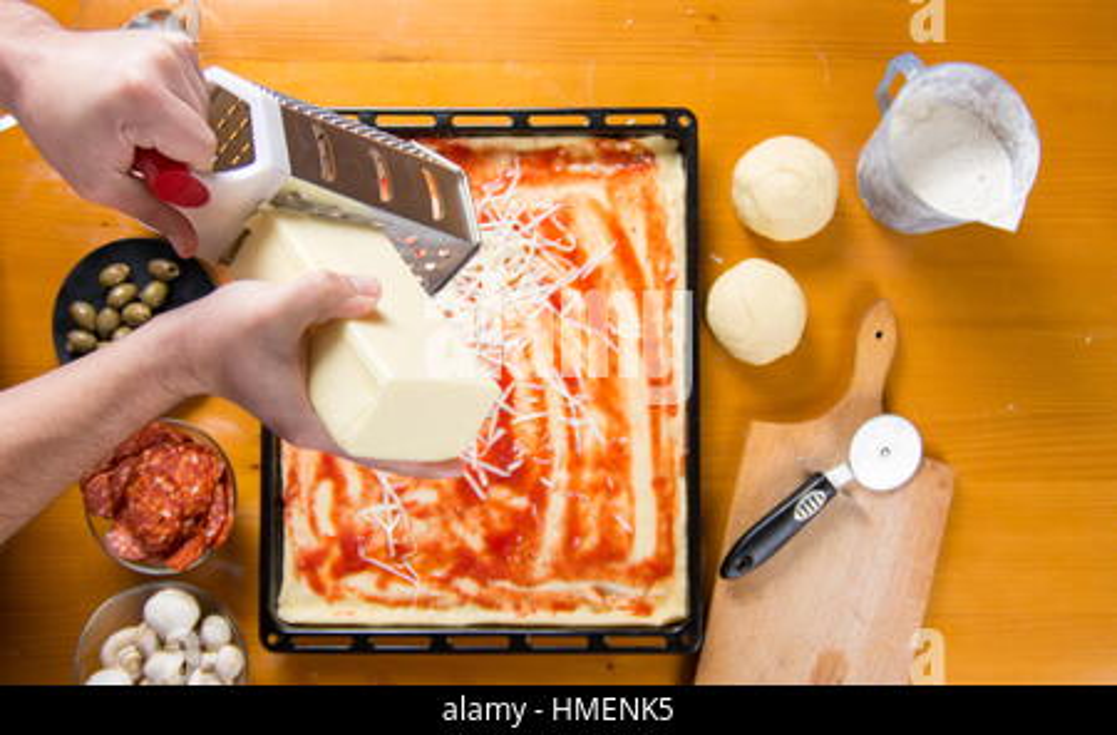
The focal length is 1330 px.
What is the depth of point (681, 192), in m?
1.104
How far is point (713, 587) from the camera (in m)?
1.110
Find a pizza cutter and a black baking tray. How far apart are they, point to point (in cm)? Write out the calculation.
Pizza cutter: at (862, 465), depth ≈ 108.8 cm
Black baking tray: at (510, 634), depth ≈ 107.4 cm
Difference across the image ≈ 31.9 cm
Depth difference = 108.8 - 107.4 = 1.4 cm
Distance = √(difference across the image² + depth difference²) = √(31.9² + 1.4²) = 31.9 cm
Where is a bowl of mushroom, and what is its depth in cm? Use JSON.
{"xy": [162, 639], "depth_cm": 108.5}
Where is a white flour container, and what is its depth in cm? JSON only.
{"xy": [949, 150], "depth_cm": 105.7}
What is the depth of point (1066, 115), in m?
1.133
